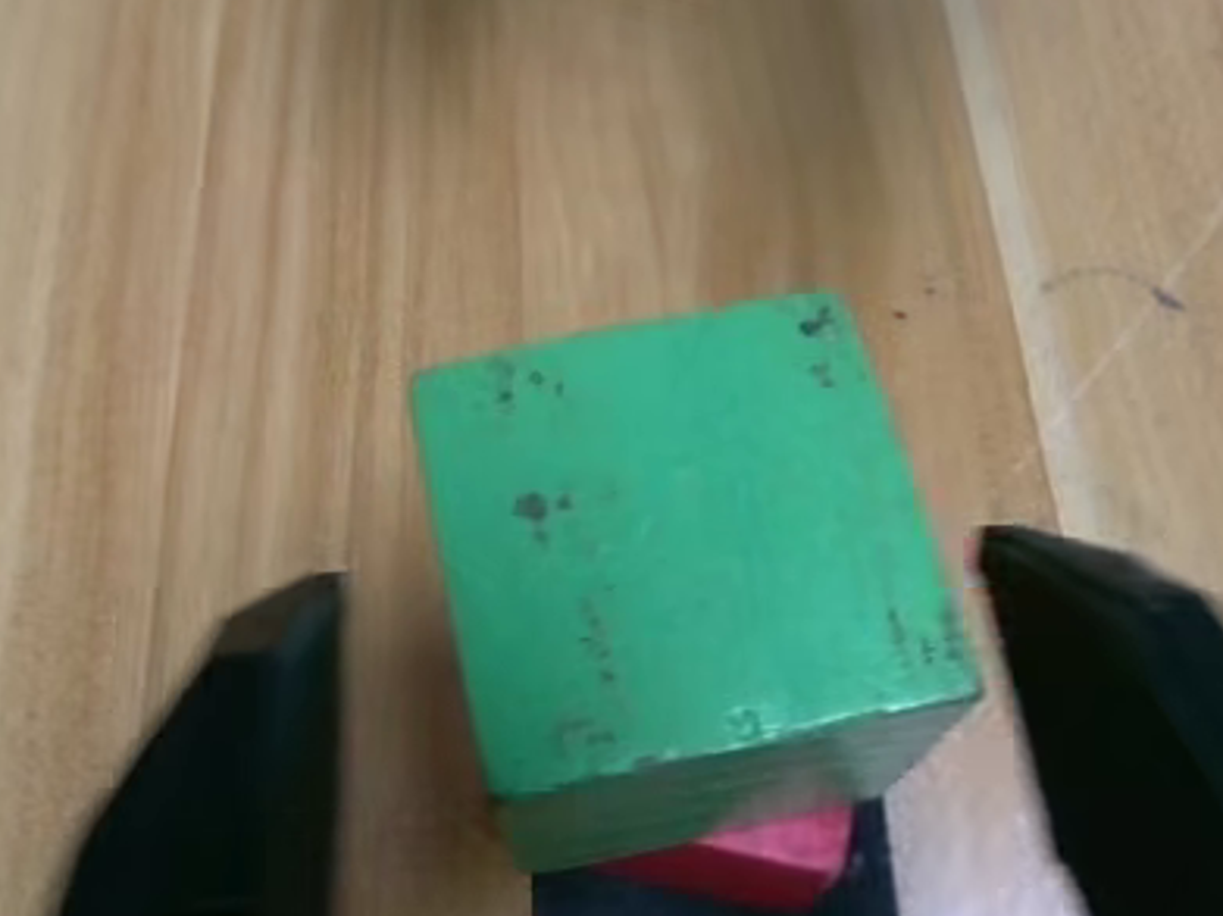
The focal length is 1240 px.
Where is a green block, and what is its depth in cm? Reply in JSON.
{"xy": [711, 633], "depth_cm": 10.9}
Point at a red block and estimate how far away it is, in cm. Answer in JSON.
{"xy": [780, 864], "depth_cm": 14.1}
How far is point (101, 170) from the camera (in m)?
0.229
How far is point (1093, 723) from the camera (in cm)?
10.1
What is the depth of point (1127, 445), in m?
0.194
